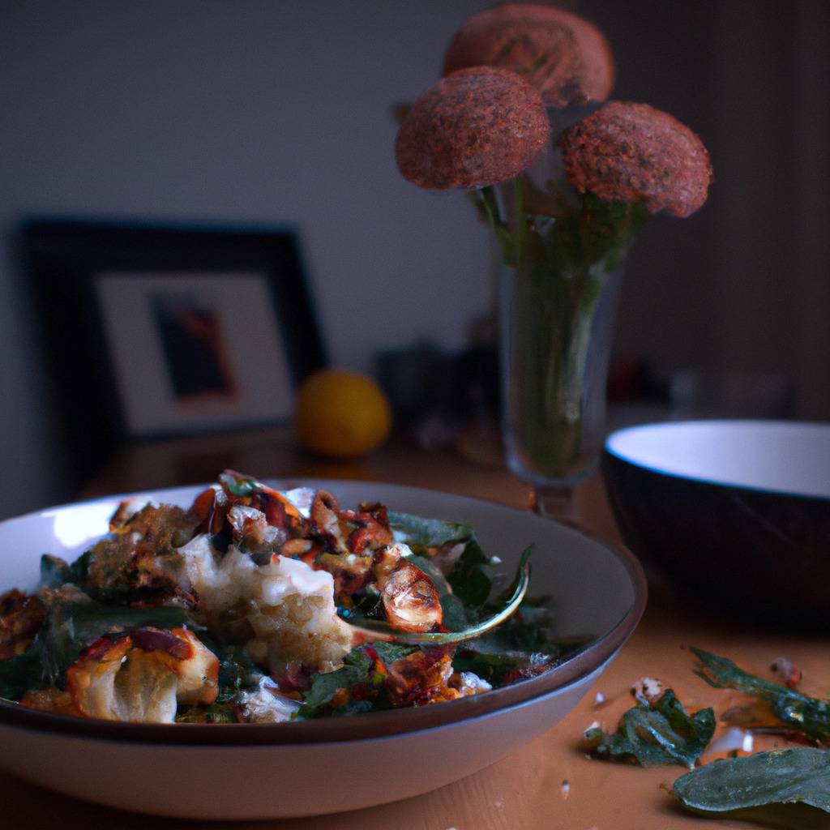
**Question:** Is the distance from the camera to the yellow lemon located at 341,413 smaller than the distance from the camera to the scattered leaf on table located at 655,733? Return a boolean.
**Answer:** False

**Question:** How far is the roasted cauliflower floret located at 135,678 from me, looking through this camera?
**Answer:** Around 44.2 cm.

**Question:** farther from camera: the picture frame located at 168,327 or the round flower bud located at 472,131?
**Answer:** The picture frame.

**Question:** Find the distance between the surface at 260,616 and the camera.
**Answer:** Around 47.4 cm.

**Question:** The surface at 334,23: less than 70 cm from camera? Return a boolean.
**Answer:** False

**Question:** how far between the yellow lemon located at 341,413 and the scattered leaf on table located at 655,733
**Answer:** Around 56.0 cm.

